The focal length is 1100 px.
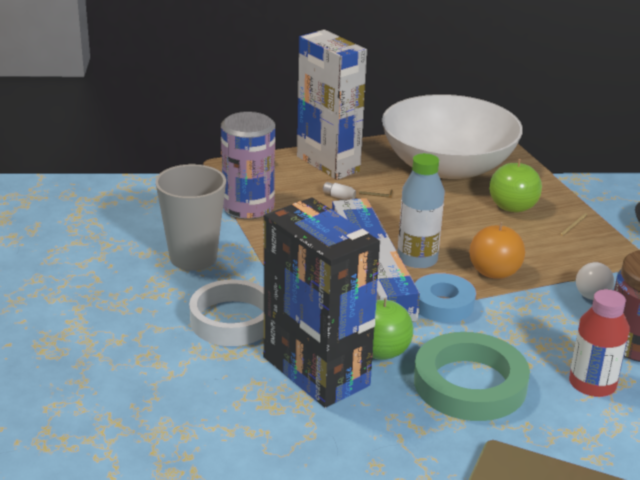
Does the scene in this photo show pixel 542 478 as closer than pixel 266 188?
Yes

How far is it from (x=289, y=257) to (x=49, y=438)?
0.28 meters

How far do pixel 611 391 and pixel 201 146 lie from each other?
2163mm

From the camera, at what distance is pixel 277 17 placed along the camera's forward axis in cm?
405.7

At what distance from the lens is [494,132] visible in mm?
1559

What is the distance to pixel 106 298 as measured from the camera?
48.77 inches

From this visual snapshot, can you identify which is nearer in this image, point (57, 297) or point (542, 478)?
point (542, 478)

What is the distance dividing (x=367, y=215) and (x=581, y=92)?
7.848 ft

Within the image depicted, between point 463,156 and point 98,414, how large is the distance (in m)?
0.60

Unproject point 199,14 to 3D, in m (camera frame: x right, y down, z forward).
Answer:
(-0.444, -0.830, 4.059)

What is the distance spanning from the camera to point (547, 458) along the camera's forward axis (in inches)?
40.10

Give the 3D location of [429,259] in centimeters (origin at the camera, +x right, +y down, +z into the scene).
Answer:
(13.0, 2.3, 130.6)

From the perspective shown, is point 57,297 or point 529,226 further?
point 529,226

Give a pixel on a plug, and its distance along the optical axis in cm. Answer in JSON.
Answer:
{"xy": [339, 191], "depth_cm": 143.6}

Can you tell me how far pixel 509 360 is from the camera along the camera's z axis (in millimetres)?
1124

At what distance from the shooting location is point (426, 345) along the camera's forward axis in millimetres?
1141

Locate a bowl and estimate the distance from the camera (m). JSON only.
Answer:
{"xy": [452, 133], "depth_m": 1.586}

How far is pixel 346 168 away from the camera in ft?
4.90

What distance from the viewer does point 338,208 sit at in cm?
134.9
